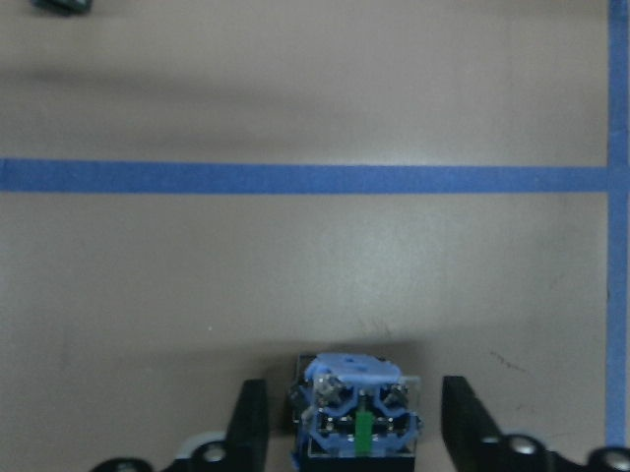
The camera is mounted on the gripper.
[INFO] nearer the camera, point 555,35 or point 346,417: point 346,417
[INFO] depth to point 300,237: 156 millimeters
[INFO] point 289,129 vs point 575,279 closest: point 289,129
[INFO] point 56,237 camera range: 139 millimeters
[INFO] point 133,250 depth from viewpoint: 144 millimeters
